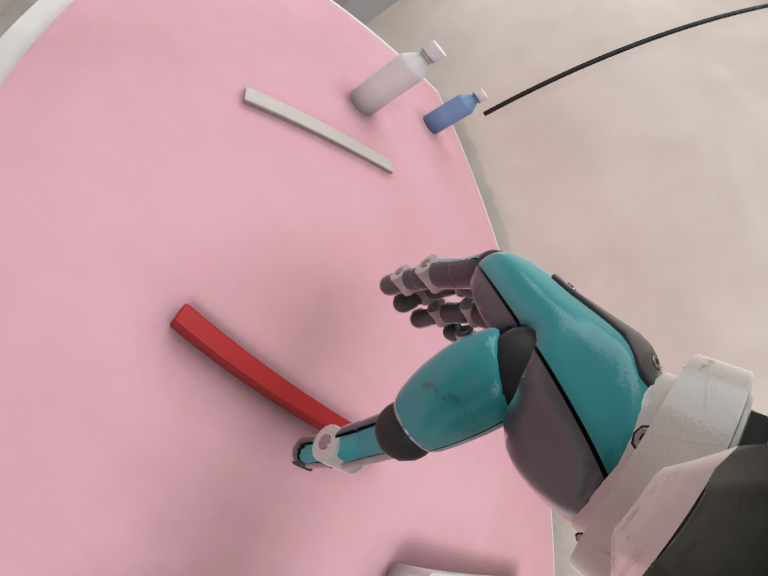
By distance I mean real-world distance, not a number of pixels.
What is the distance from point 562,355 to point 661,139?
2.651ft

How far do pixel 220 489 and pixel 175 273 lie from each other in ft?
0.381

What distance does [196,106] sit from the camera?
0.180 meters

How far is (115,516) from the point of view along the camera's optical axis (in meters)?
0.079

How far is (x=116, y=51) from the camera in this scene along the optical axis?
127mm

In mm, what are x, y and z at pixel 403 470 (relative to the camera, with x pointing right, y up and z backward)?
(16, -148, -230)

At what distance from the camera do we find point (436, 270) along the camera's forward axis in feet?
0.349

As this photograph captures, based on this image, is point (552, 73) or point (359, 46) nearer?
point (359, 46)

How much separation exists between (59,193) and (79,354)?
8.4 cm

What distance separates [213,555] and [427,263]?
177 mm

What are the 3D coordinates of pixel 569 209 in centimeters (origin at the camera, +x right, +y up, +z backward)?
(41.8, 17.7, -62.2)

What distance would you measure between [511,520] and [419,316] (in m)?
0.417

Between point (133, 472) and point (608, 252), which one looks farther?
point (608, 252)

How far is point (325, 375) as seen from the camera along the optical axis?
0.676ft

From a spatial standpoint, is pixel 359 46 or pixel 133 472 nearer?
pixel 133 472

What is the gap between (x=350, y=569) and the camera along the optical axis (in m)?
0.157

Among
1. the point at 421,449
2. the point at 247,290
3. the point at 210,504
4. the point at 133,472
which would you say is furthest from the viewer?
the point at 247,290

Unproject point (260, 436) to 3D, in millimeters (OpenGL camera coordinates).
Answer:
(-69, -83, -155)

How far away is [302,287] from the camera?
21.5cm

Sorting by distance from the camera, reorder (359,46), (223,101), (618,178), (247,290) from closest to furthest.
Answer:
(247,290), (223,101), (359,46), (618,178)

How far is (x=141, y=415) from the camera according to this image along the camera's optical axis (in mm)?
110

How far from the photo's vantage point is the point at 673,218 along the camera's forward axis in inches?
18.26

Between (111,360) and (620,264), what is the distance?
0.765 meters
